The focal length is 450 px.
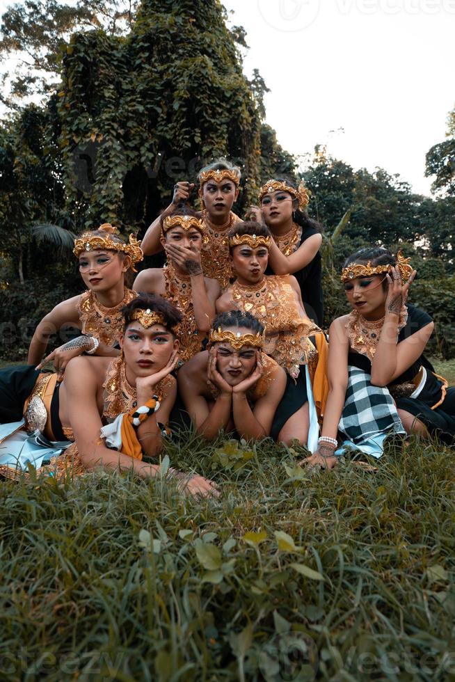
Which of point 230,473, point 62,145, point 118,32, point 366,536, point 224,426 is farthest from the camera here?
point 118,32

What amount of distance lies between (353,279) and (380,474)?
1.33m

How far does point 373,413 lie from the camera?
3.04 m

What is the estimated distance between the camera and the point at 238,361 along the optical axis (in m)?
2.85

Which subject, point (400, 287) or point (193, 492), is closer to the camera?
point (193, 492)

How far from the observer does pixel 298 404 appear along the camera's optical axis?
129 inches

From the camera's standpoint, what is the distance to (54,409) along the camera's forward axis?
3049 mm

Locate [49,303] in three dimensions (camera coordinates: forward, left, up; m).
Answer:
(12.29, 4.85, 1.01)

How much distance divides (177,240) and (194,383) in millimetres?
1108

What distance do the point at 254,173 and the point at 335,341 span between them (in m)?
7.90

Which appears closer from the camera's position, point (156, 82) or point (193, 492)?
point (193, 492)

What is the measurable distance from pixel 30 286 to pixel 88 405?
11.5 meters

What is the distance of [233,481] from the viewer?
260cm

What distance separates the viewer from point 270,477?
2.59 meters

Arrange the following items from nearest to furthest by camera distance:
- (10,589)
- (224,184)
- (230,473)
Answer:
(10,589) < (230,473) < (224,184)

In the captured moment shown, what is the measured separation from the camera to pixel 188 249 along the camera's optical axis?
133 inches

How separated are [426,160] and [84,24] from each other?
57.8 feet

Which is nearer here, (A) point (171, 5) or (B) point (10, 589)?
(B) point (10, 589)

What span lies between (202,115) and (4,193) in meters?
6.02

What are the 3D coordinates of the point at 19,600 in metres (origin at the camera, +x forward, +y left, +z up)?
(1.51, 0.70, -0.87)

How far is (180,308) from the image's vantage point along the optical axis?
11.8 ft

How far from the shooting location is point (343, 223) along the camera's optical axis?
1207cm

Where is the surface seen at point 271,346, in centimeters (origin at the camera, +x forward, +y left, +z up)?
(352, -34, -5)
